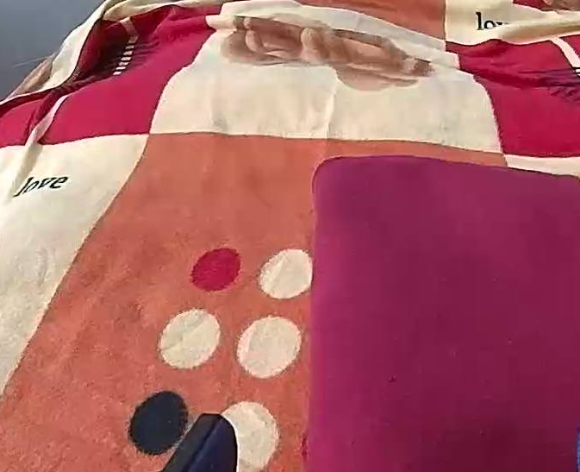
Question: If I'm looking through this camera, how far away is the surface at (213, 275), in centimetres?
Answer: The depth is 29.1 centimetres.

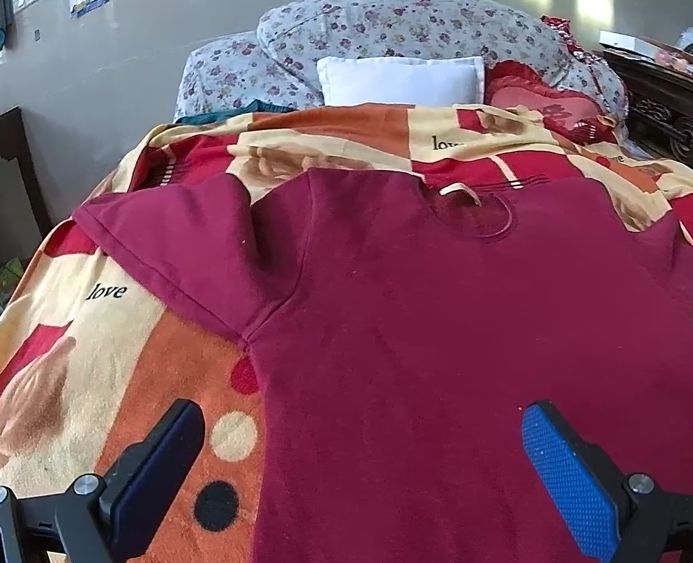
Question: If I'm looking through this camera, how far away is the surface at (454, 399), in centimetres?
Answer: The depth is 22.5 centimetres.

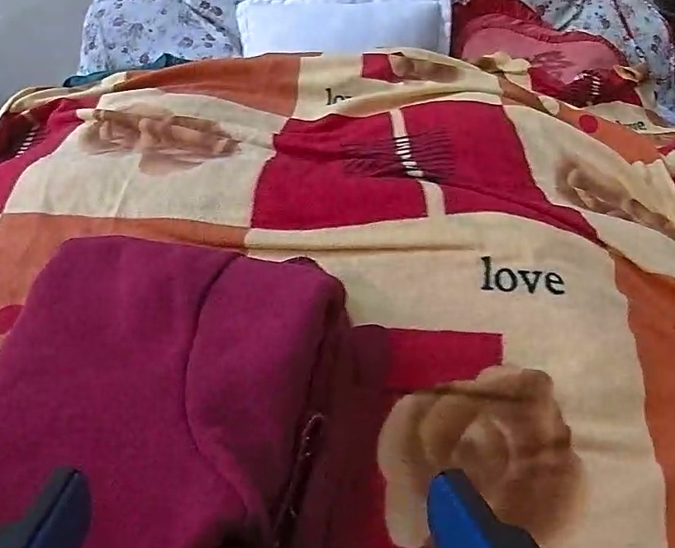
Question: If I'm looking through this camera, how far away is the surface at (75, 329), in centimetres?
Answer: The depth is 23.2 centimetres.

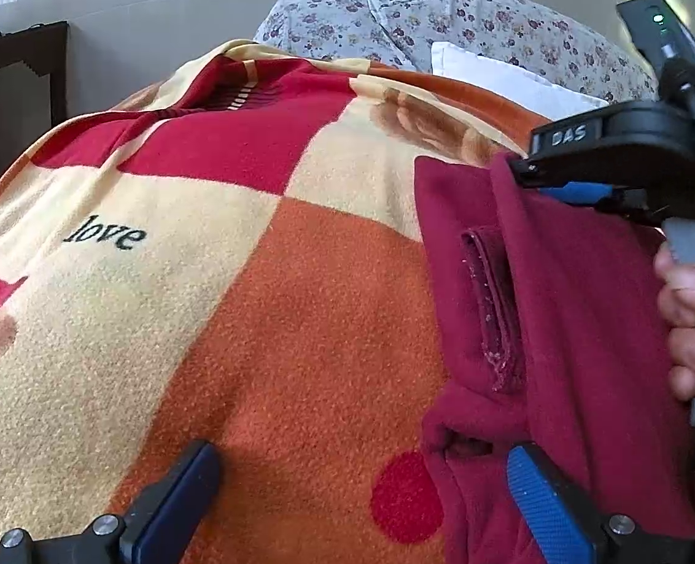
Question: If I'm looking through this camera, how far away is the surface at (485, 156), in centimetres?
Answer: The depth is 27.2 centimetres.

